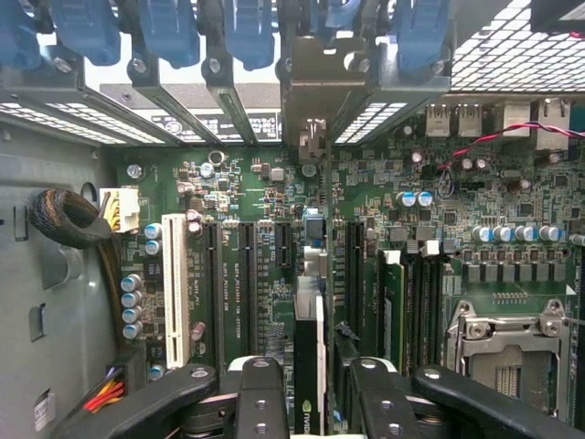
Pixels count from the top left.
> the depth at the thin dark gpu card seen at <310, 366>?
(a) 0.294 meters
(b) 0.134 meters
b
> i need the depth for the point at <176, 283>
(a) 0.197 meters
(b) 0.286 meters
a
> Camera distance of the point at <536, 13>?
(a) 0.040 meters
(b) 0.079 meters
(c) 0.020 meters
b
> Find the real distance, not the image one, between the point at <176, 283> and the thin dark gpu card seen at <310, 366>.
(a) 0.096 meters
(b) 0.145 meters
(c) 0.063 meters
a
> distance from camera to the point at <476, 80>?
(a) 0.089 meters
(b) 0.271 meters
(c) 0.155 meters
c
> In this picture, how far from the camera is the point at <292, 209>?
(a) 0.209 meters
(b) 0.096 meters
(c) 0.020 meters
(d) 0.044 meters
a
